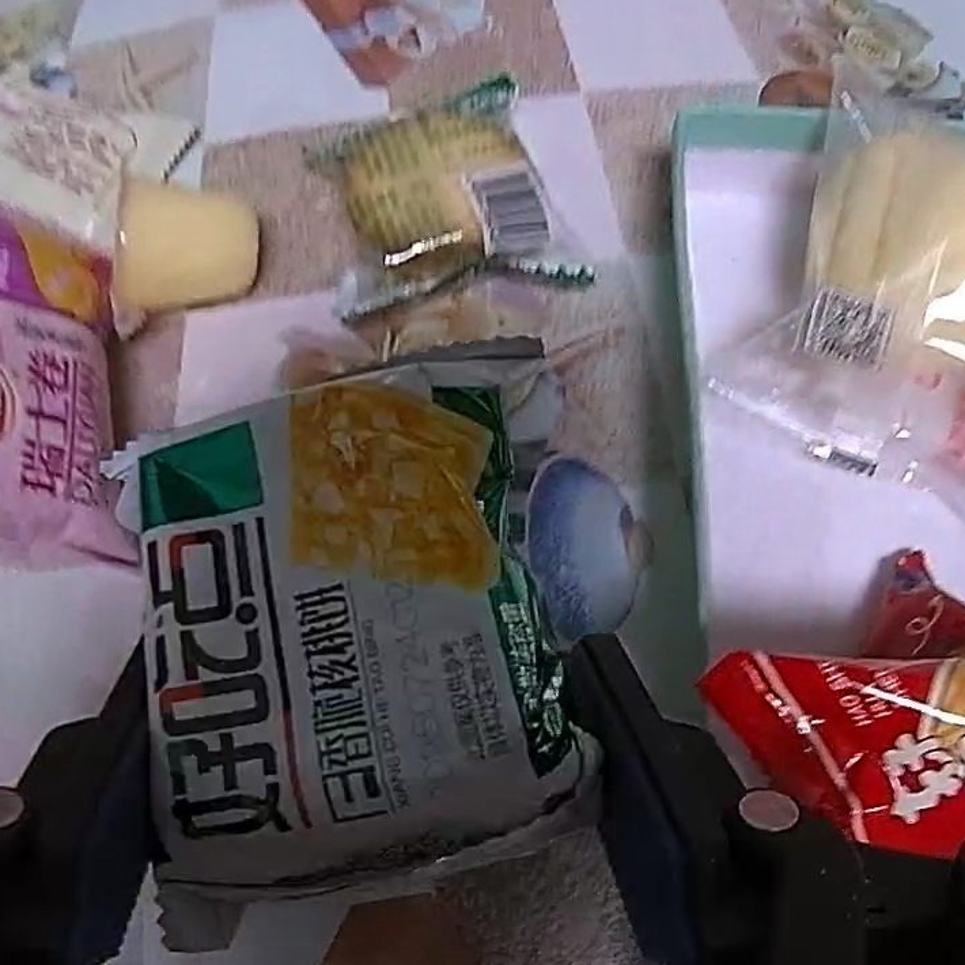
Scanning sideways across the image, starting from which edge, left or right, would the pale cake cup turn up later? right
Suppose the image is cut down the middle and the two halves trade places. Would the pale cake cup then sit in the right-hand half? yes
